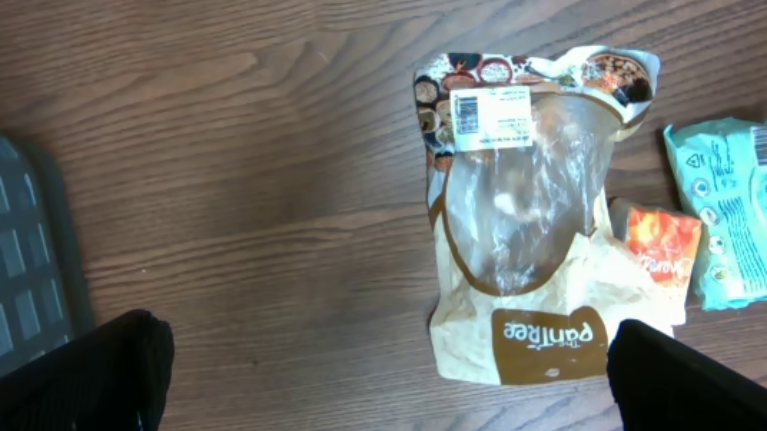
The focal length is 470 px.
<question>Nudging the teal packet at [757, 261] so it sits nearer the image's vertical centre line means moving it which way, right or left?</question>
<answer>left</answer>
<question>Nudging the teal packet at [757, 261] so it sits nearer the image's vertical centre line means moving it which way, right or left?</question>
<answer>left</answer>
